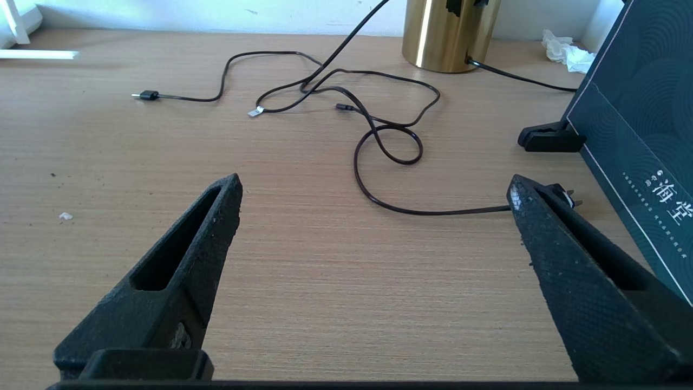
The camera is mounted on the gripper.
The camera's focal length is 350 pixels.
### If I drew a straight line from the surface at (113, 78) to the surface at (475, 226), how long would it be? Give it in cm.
48.5

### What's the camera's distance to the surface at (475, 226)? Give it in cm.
29.9

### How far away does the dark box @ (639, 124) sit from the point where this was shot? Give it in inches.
11.5

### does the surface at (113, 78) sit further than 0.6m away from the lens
No.

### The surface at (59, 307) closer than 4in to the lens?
No.

